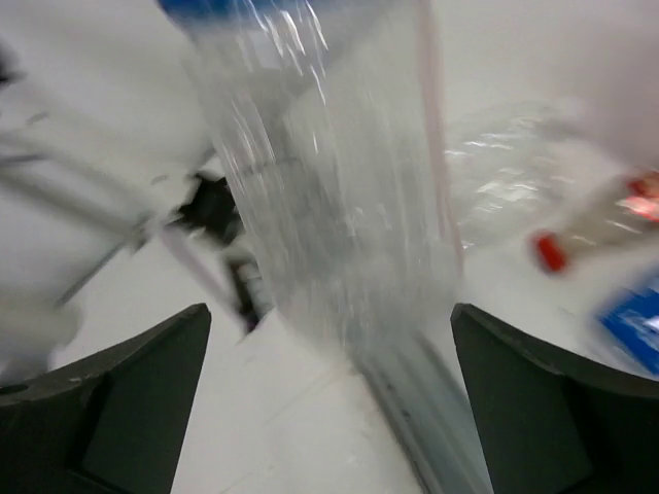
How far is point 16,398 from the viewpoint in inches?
2.75

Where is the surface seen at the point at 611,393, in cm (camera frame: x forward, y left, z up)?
(6.5, -4.6, -2.3)

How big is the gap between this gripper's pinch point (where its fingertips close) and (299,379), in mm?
356

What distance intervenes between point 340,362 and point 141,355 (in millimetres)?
380

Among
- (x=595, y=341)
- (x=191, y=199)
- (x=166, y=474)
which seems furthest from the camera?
(x=191, y=199)

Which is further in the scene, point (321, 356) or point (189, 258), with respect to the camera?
point (189, 258)

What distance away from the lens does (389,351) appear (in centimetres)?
44.1

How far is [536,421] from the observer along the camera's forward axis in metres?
0.086

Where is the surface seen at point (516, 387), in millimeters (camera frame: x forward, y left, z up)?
(96, -46, -32)

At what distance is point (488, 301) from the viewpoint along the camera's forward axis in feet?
1.302

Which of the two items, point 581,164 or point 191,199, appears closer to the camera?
point 581,164

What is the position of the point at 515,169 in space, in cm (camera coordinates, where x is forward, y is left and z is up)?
(43.5, -20.6, 9.1)

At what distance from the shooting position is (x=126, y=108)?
722 mm

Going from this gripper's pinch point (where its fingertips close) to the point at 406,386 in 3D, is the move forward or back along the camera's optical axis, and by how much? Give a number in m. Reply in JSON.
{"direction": "forward", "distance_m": 0.266}

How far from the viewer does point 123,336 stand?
725 millimetres

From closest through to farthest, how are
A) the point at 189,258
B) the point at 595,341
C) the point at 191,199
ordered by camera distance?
the point at 595,341
the point at 191,199
the point at 189,258

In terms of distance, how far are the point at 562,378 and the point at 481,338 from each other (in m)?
0.042

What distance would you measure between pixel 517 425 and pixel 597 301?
1.019ft

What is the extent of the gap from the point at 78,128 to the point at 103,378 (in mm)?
437

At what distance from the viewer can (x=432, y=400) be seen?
1.294 feet

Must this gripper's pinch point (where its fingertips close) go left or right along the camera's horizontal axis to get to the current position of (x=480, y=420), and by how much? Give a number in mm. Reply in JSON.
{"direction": "right", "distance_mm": 49}

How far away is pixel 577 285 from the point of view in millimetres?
356

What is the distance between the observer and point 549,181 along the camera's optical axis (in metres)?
0.409

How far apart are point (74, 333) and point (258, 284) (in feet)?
1.642

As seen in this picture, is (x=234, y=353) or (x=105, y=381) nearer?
(x=105, y=381)

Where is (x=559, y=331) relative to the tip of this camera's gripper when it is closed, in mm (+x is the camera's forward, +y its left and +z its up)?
(201, -207, -46)
